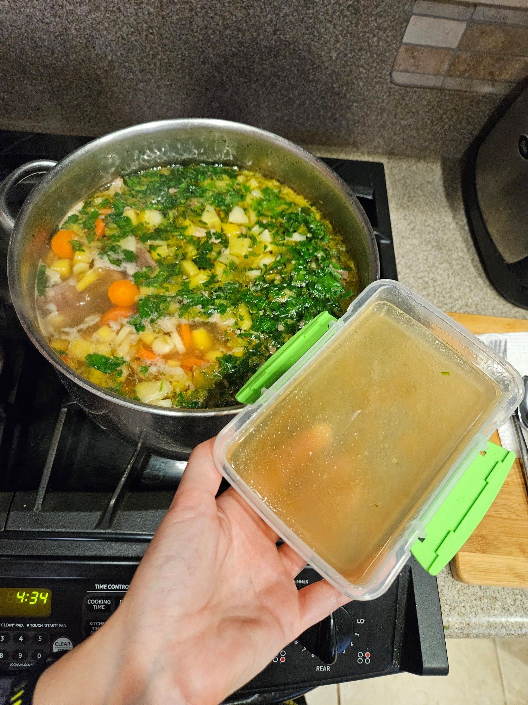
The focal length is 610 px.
the chunk of meat @ (80, 299) depth value (cm): 56.9
the pot rim compared to the clear plastic container, nearer: clear plastic container
camera-to-stove control knob distance (cm): 43.6
line length the stove control knob @ (328, 636) to the surface at (222, 355) (cm): 23.7
farther from camera (the surface at (505, 295) vs the surface at (521, 493)): surface at (505, 295)
closer to viewer the surface at (300, 494) vs the surface at (222, 355): surface at (300, 494)
